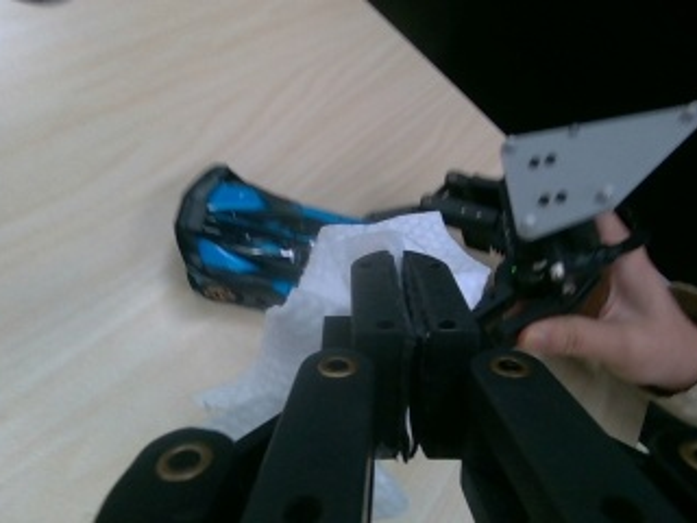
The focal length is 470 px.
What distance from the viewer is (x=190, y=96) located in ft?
1.02

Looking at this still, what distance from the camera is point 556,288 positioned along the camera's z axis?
240 mm

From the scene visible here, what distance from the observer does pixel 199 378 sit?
0.778 feet

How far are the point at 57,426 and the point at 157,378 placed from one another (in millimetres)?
45

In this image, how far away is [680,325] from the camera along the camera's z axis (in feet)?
0.84

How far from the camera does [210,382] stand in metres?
0.24

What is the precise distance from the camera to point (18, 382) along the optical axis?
0.21 meters

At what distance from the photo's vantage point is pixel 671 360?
25.6 centimetres

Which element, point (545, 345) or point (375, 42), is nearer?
point (545, 345)

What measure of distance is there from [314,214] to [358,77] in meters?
0.17

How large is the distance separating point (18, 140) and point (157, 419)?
0.17 meters

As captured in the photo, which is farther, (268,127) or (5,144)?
(268,127)

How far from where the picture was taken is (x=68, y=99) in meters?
0.28

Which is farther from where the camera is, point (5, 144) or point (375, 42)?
point (375, 42)

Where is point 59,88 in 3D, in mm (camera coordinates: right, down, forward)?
(-169, -102, 276)

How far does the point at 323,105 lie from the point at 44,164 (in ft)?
0.62

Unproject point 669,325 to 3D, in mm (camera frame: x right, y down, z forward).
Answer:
(174, 35, 253)

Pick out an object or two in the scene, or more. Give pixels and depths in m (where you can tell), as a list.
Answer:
- car (238, 234): 0.249 m
- wipe (314, 303)
